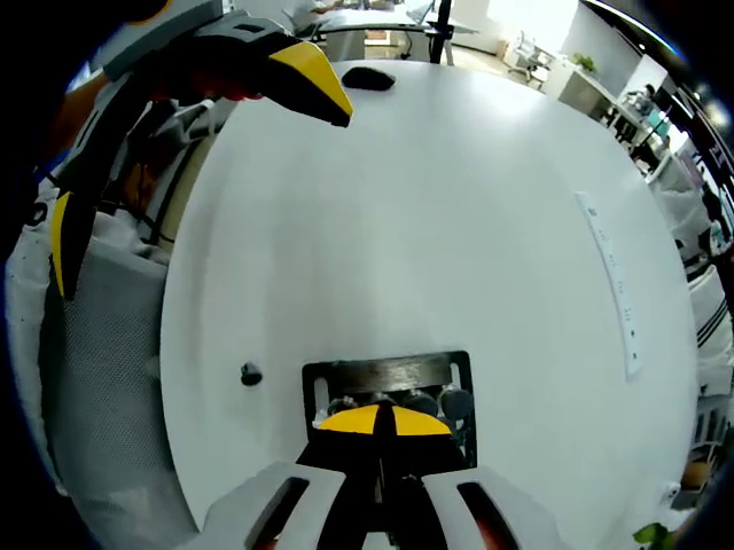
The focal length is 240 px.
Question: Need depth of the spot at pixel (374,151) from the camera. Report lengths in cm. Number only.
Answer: 26.0

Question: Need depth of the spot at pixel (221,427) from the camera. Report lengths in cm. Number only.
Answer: 16.2

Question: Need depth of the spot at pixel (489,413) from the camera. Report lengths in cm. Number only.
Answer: 17.8

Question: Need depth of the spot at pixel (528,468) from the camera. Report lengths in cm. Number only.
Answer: 15.8

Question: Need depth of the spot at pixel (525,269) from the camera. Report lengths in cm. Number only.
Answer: 22.1

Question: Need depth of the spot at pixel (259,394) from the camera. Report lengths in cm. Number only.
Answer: 17.5

